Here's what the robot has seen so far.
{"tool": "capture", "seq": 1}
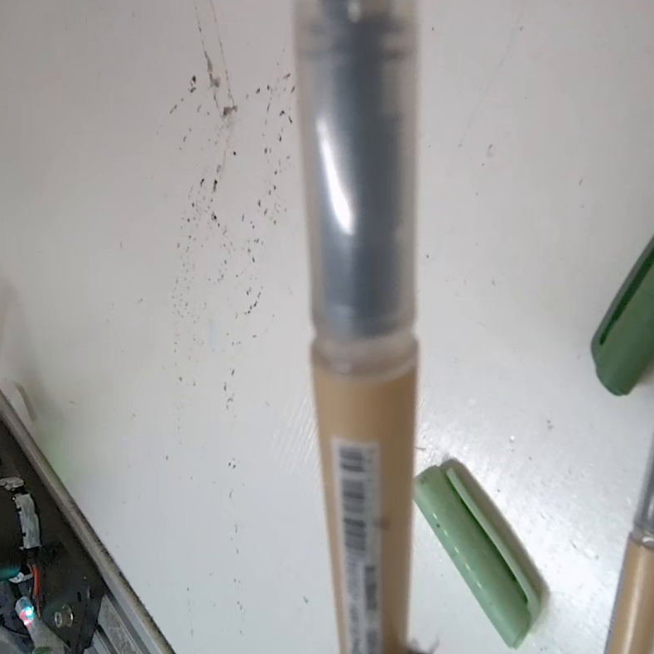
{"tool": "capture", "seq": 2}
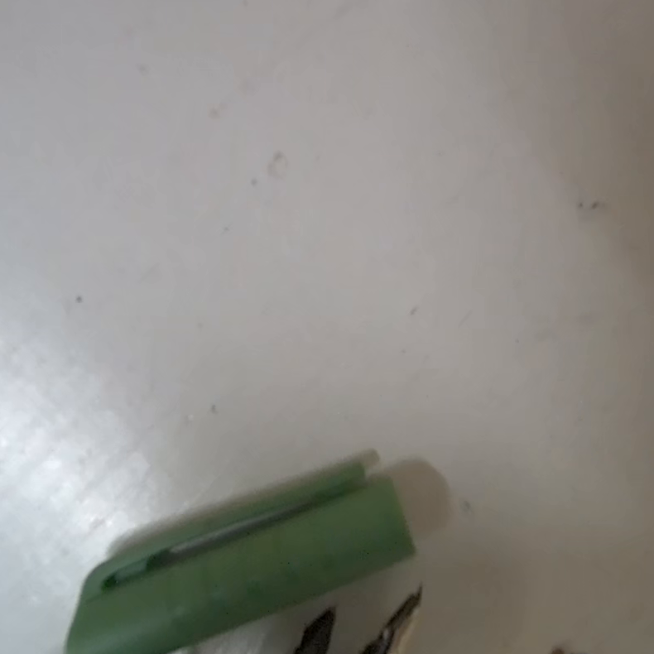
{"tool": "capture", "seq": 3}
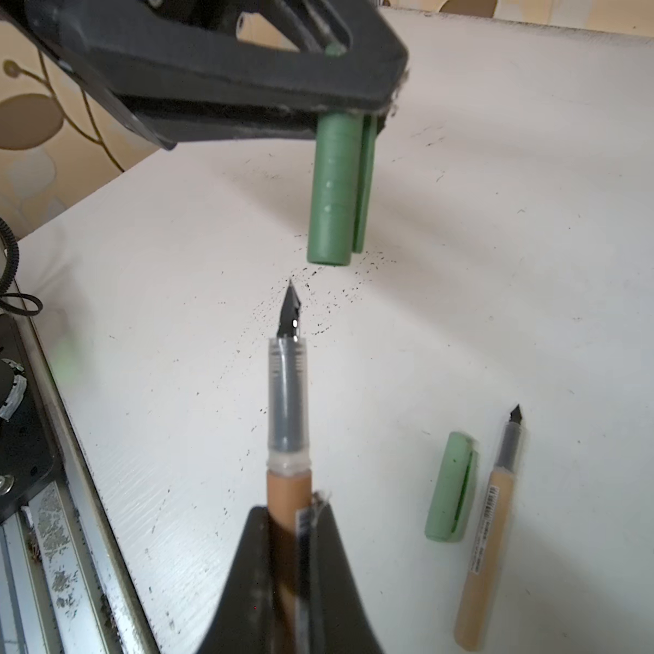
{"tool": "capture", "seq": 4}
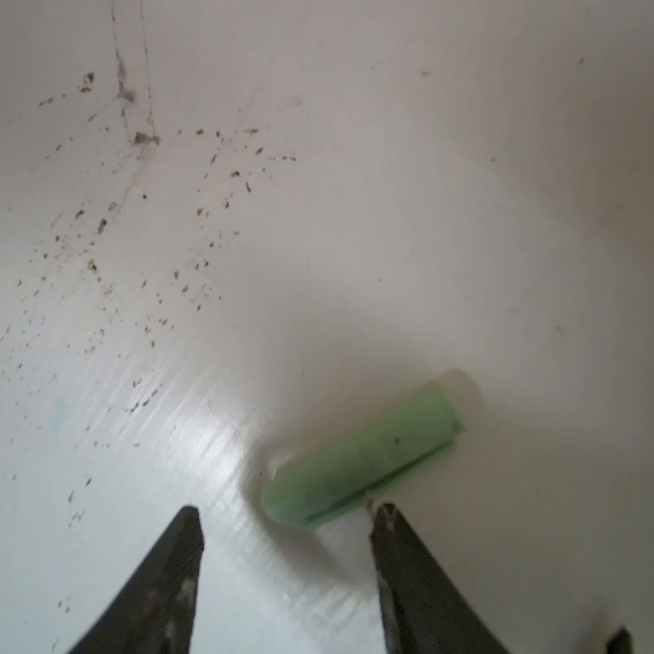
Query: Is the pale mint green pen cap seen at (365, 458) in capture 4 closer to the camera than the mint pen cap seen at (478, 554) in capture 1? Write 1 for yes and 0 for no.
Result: 1
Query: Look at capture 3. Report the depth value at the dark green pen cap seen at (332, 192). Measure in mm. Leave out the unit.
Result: 102
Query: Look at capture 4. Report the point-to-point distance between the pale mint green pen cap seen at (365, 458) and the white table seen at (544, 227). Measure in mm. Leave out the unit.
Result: 75
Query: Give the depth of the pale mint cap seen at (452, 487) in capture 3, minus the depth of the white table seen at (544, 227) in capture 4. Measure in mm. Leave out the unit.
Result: 109
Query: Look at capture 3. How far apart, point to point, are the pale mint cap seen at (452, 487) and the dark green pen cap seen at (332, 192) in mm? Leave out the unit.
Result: 179
